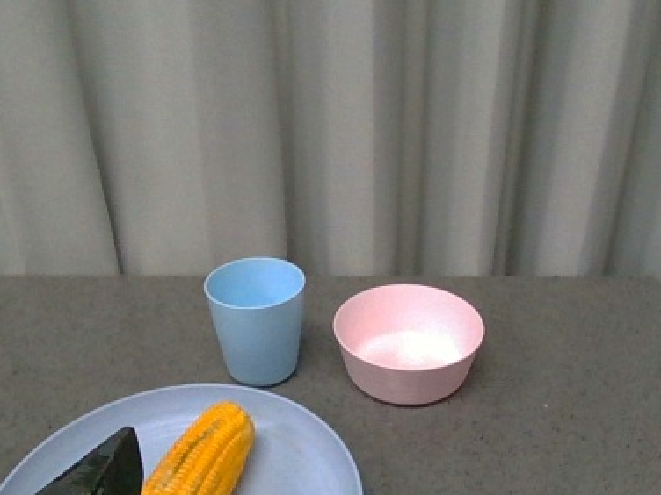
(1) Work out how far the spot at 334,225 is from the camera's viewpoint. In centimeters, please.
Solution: 71.5 cm
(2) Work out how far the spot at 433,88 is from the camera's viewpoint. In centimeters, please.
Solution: 66.8 cm
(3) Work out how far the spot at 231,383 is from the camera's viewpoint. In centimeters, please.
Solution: 56.3 cm
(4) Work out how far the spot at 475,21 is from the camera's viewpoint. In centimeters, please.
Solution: 62.2 cm
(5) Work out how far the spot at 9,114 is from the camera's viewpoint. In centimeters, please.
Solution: 64.0 cm
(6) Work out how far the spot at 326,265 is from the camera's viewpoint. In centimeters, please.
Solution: 74.0 cm
